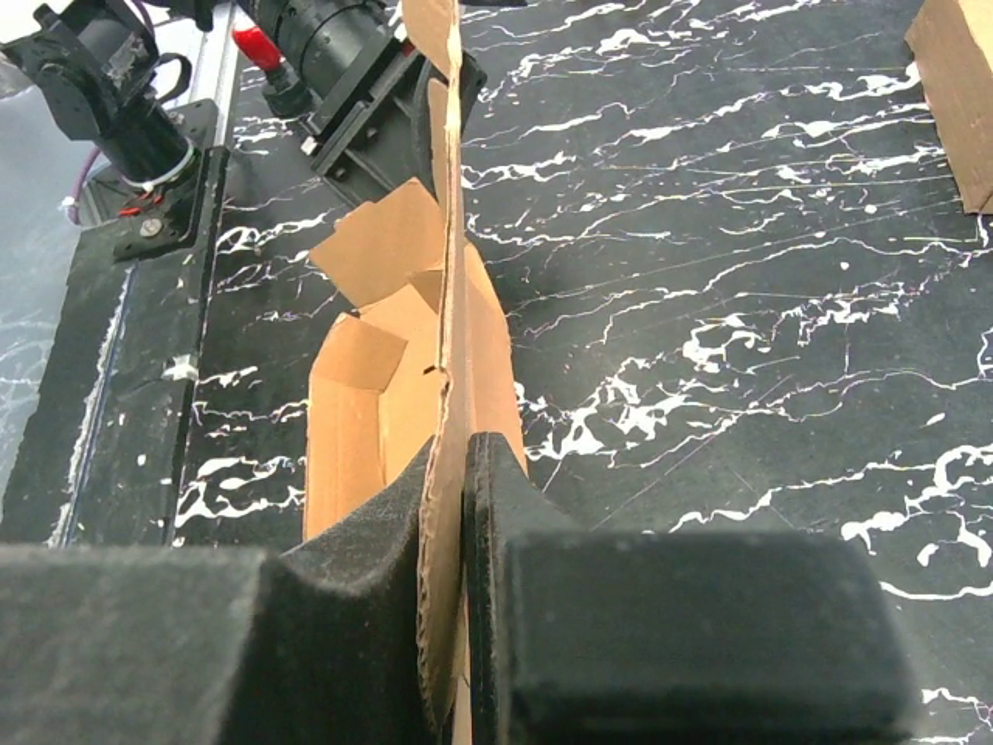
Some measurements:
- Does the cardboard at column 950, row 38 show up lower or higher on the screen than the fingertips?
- The cardboard at column 950, row 38 is higher in the photo.
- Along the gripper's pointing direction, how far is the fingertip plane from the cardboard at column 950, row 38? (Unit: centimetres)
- Looks like 32.2 cm.
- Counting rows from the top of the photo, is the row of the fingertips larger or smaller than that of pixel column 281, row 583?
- The row number is smaller for the fingertips.
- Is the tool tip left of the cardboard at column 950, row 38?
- Yes.
